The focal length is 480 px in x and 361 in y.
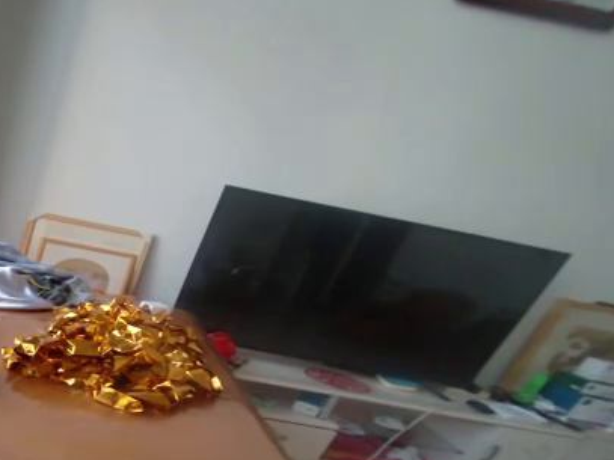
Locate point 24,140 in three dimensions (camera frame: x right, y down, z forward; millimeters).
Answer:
(-1005, -493, 1758)

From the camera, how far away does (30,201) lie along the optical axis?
1.785 m

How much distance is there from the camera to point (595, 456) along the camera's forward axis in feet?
8.059

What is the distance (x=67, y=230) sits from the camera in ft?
5.867

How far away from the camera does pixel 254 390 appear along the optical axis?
71.49 inches

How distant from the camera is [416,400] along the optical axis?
2025 millimetres

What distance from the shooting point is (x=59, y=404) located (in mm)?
574

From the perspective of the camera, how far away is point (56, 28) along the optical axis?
67.44 inches

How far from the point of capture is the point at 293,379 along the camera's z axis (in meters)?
1.829

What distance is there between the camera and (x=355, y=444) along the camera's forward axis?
1.970 m
